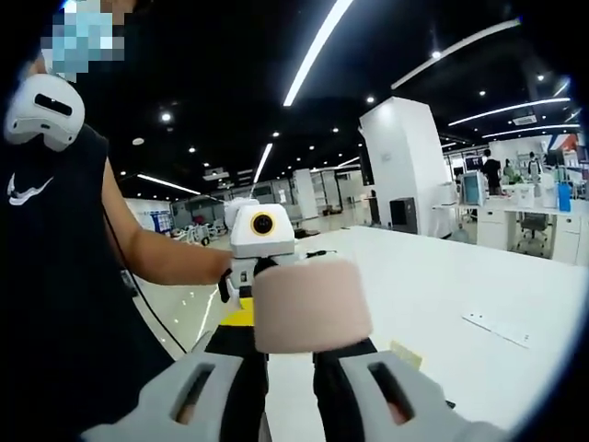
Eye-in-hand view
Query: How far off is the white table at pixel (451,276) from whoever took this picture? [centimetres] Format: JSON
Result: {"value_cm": 58}
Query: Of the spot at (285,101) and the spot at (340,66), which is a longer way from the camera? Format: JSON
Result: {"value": "spot at (285,101)"}
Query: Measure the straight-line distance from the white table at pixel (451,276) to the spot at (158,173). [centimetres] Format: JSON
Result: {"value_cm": 630}
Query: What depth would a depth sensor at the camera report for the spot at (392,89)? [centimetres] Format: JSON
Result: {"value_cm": 232}
